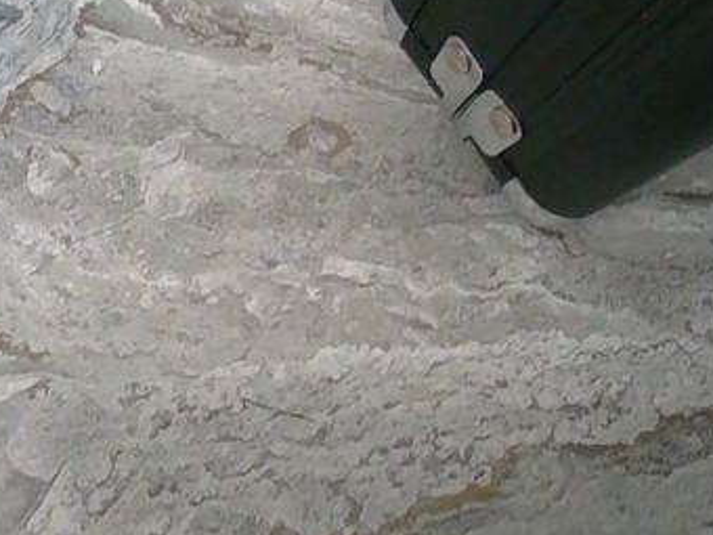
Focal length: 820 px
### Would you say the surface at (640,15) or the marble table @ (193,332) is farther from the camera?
The marble table @ (193,332).

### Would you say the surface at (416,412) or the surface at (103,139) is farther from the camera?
The surface at (103,139).

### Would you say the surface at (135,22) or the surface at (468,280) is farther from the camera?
The surface at (135,22).

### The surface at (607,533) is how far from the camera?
14.5cm.

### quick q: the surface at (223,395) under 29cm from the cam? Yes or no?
Yes.

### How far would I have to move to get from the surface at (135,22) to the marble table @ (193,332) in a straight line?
9.4cm.

